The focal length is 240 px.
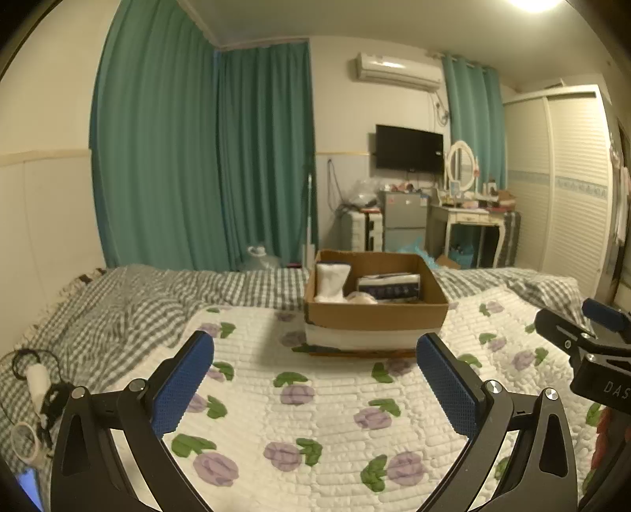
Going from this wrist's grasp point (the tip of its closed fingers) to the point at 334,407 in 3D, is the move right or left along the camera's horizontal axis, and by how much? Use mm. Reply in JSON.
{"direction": "right", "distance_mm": 28}

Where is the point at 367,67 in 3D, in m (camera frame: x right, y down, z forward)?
(0.480, -1.757, 1.608)

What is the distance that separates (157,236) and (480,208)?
2.577 m

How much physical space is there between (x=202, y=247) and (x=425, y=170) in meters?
2.092

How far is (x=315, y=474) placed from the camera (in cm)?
19.3

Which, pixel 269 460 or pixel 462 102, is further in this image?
pixel 462 102

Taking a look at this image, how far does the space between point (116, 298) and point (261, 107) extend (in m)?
2.112

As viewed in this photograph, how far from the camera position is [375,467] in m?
0.191

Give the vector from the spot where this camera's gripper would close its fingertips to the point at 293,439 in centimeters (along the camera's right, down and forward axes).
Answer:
(-2.5, 17.9, 11.2)

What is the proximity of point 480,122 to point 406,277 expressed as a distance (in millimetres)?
2618

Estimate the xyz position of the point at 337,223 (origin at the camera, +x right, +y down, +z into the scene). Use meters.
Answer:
(0.219, -0.389, 2.246)

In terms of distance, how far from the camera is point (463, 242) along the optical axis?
218.7 cm

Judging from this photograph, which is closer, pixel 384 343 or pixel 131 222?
pixel 384 343

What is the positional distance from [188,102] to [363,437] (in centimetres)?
199.4

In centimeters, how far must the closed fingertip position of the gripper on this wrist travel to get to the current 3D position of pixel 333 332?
22.6

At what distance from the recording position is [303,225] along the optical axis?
2298mm

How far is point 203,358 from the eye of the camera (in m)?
0.092

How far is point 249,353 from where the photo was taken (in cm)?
38.1

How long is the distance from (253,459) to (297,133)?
2320 mm

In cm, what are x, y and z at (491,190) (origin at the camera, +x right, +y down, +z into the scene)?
(189.5, -80.0, 200.6)

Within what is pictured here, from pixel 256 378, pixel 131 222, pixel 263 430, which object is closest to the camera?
pixel 263 430

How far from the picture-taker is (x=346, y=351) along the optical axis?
1.217 feet

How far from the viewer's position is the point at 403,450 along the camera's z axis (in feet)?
0.678

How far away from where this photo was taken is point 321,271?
0.420m

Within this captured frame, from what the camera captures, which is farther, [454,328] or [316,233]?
[316,233]

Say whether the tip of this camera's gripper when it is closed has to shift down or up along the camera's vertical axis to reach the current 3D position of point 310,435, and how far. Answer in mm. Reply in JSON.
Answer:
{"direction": "down", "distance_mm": 176}

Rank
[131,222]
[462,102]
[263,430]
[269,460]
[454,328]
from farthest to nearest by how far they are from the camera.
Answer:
[462,102]
[131,222]
[454,328]
[263,430]
[269,460]
